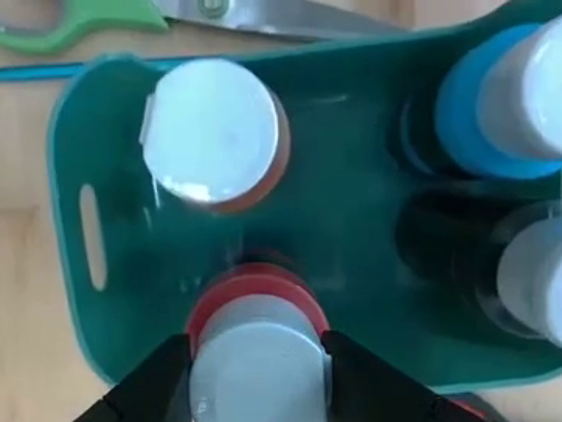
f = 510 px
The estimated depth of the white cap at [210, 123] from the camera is 3.8 inches.
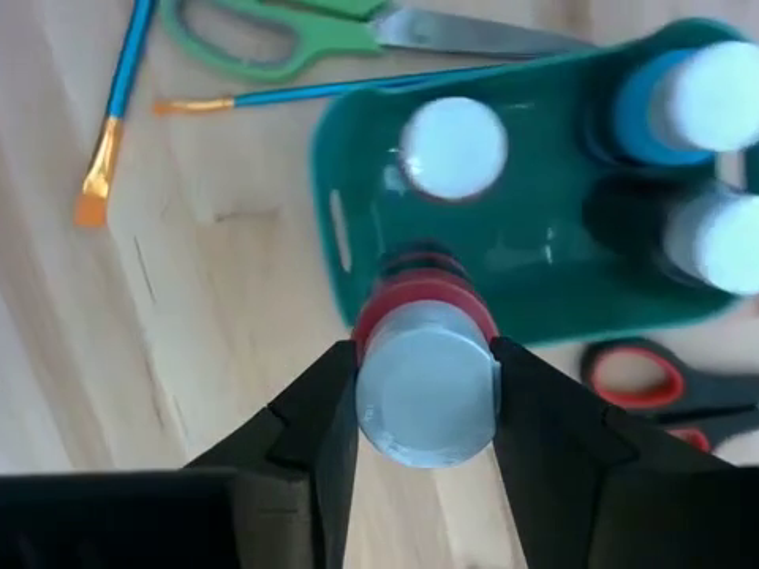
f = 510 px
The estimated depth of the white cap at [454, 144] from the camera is 5.4 inches.
